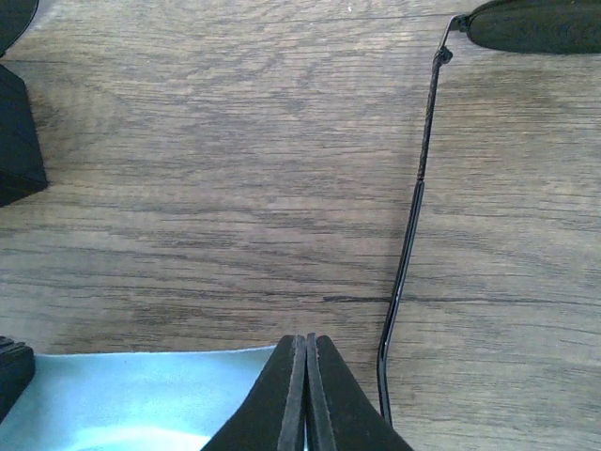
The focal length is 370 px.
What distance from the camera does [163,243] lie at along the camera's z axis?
14.2cm

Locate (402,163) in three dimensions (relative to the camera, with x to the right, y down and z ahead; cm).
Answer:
(3.9, -2.3, 13.7)

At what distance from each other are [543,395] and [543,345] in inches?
0.63

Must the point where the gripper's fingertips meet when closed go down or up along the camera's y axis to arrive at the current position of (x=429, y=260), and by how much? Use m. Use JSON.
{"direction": "up", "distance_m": 0.022}

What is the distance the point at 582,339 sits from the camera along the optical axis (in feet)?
0.398

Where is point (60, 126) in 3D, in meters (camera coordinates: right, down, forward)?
(-0.102, -0.043, 0.156)

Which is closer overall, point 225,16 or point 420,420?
point 420,420

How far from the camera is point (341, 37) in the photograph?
0.148 metres

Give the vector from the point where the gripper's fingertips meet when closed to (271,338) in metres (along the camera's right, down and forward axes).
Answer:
(-0.011, 0.007, 0.037)

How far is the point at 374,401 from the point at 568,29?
0.146 meters

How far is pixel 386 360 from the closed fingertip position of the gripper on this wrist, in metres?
0.044

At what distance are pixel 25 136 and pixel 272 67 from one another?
104 mm

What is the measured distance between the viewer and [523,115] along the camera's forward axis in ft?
0.444

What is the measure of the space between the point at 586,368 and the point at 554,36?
116 millimetres

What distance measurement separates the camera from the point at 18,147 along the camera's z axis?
141 mm

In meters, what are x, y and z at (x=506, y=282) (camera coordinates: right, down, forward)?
(0.073, 0.020, 0.127)

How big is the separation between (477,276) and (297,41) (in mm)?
115

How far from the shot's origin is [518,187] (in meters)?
0.131

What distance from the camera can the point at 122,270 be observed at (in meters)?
0.142

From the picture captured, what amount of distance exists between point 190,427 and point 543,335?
0.124 metres

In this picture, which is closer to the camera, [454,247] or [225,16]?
[454,247]

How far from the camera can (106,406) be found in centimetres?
12.8

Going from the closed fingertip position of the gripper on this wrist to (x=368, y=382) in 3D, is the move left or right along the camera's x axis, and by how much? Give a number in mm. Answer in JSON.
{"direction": "right", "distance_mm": 23}

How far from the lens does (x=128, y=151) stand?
0.493 ft
